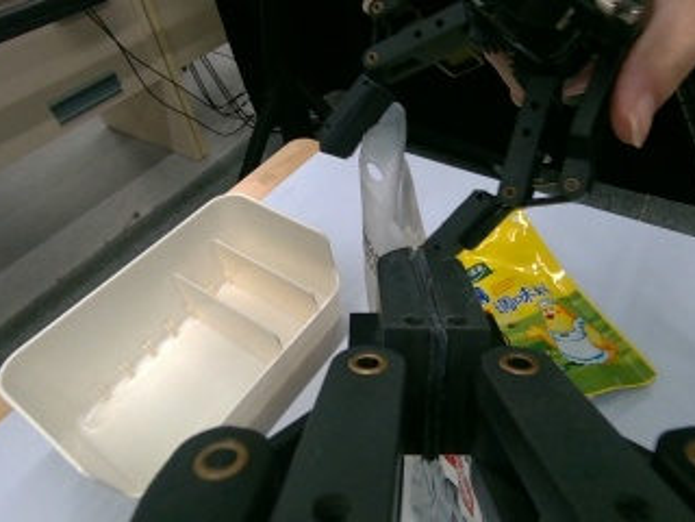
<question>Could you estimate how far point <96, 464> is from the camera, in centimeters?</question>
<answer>approx. 32 centimeters</answer>
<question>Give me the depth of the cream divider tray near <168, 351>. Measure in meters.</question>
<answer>approx. 0.44 meters</answer>
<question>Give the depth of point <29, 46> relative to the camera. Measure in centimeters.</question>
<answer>approx. 118 centimeters</answer>
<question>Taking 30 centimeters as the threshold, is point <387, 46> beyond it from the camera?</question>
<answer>no</answer>
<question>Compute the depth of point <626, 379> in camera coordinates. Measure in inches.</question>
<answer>approx. 14 inches</answer>
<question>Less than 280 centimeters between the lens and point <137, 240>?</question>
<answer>yes</answer>
